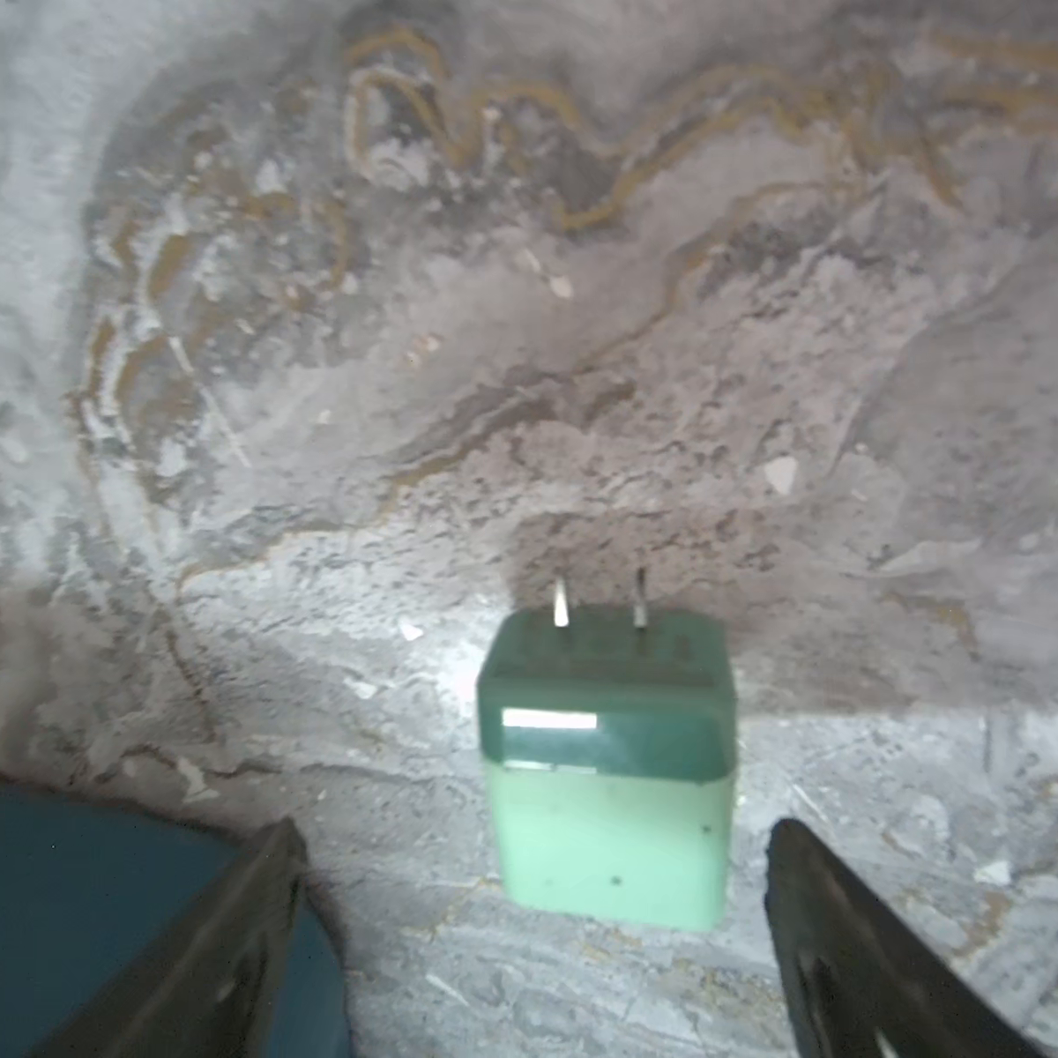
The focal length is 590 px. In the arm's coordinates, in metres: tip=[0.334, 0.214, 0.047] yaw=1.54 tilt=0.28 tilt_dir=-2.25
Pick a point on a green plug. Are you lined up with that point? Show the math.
Green plug: pixel (607, 685)
Where the gripper would land: (551, 831)
Gap right in the picture ≈ 0.008 m
Gap up in the picture ≈ 0.026 m
Picture right, in the arm's axes = (cos(yaw), sin(yaw)) = (cos(1.54), sin(1.54)) = (0.031, 1.000)
Picture up, in the arm's axes = (-sin(yaw), cos(yaw)) = (-1.000, 0.031)
Move = gap right · picture right + gap up · picture up = 0.008 · (0.031, 1.000) + 0.026 · (-1.000, 0.031) = (-0.026, 0.009) m
Target = tip + move = (0.334, 0.214) + (-0.026, 0.009) = (0.308, 0.223) m
Length of the move = √((-0.026)² + 0.009²) = 0.028 m
Lined up (within 0.02 m)? 0.028 ≥ 0.02, so no
